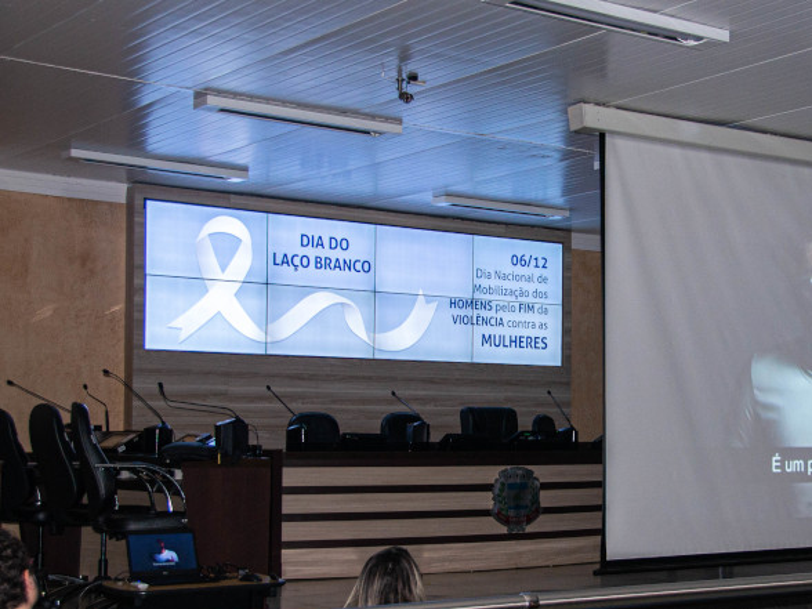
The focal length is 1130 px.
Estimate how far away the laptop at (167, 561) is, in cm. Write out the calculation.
Opposite edges: (127, 558), (197, 559)
Actual size ≈ 33.1 cm
Size in pixels = √((197 - 127)² + (559 - 558)²) = 70 px
Distance = focal length × actual size / size in pixels = 1130 × 33.1 / 70 = 534.3 cm
